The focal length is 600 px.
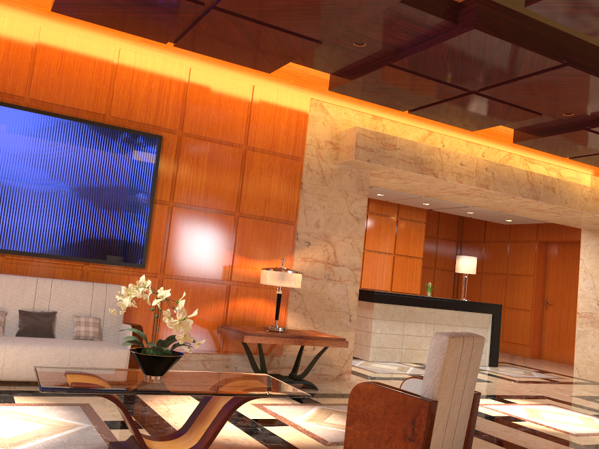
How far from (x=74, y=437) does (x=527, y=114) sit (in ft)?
18.1

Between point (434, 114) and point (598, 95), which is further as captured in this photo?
point (434, 114)

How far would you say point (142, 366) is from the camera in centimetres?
365

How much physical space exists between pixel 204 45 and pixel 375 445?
3.86m

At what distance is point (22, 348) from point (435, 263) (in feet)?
39.7

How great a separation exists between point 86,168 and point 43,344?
6.03 ft

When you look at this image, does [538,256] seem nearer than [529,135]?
No

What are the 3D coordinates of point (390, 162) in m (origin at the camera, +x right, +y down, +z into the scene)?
(1.17, -0.80, 7.76)

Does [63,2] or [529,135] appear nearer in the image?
[63,2]

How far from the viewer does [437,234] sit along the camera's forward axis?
51.9 ft

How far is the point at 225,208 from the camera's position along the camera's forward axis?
274 inches

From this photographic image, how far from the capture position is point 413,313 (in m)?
10.4

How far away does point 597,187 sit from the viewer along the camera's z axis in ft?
33.9

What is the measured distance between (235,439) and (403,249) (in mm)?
9228

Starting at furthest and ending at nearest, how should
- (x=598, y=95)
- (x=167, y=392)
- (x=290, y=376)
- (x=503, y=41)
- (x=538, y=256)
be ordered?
(x=538, y=256)
(x=290, y=376)
(x=598, y=95)
(x=503, y=41)
(x=167, y=392)

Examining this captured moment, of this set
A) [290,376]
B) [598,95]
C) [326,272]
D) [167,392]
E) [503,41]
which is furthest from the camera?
[326,272]

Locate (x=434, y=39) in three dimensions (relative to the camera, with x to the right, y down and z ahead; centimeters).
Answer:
(115, -158, 515)

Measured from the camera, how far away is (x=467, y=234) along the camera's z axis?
16.0 m

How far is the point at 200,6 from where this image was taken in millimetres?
4834

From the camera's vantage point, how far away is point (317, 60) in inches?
237

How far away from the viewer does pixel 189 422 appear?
3.91 m

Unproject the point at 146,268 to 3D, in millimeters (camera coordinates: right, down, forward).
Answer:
(-1647, 470, 6497)

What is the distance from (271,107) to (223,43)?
1.79m
